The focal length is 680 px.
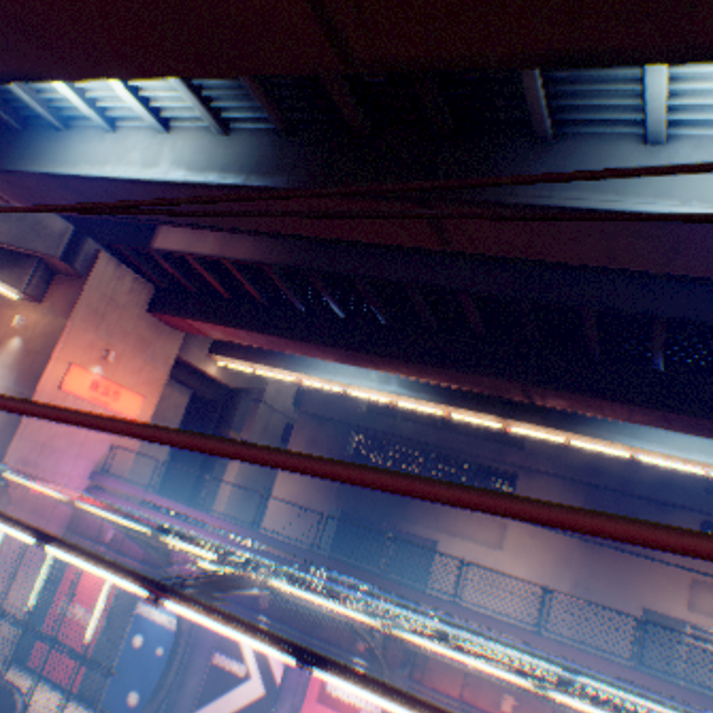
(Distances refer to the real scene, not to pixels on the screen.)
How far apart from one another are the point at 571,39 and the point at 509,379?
50.4ft

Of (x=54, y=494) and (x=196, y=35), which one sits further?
(x=54, y=494)

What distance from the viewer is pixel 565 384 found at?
21.5 metres

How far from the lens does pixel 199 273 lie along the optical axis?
2693 cm

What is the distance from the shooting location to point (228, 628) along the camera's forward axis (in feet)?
29.6

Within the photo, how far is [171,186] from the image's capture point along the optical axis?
15.0 meters

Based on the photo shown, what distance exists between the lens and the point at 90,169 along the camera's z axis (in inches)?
626

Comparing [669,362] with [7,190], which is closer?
[7,190]

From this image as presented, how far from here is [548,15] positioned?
7323mm

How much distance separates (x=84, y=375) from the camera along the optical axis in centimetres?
2632

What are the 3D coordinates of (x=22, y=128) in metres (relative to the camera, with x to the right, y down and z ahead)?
(-9.08, -6.22, 17.49)

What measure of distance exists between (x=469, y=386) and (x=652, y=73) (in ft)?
51.3

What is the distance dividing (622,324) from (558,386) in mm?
2943

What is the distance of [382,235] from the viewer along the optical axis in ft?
46.8

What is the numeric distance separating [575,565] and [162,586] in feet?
113

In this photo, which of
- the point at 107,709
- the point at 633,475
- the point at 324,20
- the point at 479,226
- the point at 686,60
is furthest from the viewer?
the point at 633,475

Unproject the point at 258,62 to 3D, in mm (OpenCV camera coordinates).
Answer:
(-1463, -4403, 9636)

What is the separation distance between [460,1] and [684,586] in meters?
37.4

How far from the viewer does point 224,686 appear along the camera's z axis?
75.0ft

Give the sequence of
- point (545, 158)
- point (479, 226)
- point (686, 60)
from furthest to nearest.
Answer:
1. point (479, 226)
2. point (545, 158)
3. point (686, 60)

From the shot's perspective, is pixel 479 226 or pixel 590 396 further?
pixel 590 396

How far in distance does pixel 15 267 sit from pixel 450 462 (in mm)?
29451

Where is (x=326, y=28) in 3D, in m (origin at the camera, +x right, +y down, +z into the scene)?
(-0.40, -4.34, 8.51)
